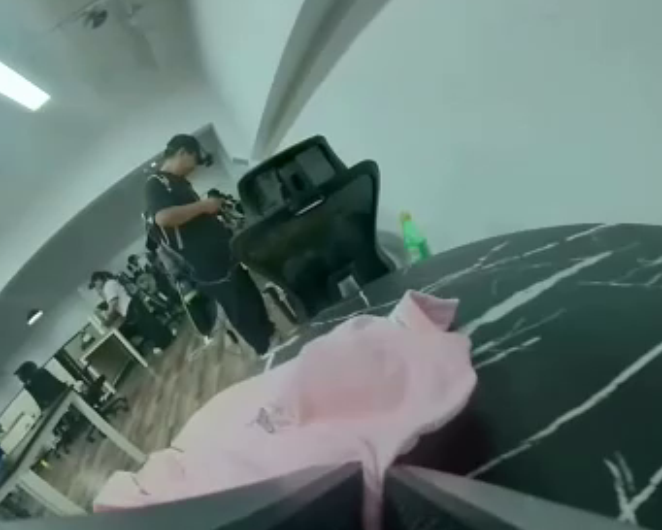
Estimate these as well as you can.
**distance camera the spot at pixel (484, 154)
[A] 75.7 cm
[B] 29.1 cm
[C] 46.9 cm
[D] 18.0 cm**
A

**Say whether the spot at pixel (573, 245) is located less than 60 cm from the camera that shot this.
[A] No
[B] Yes**
B

**If I'm looking through this camera, how far away is the spot at pixel (546, 381)?
[A] 53.5 cm
[B] 30.5 cm
[C] 17.4 cm**
C

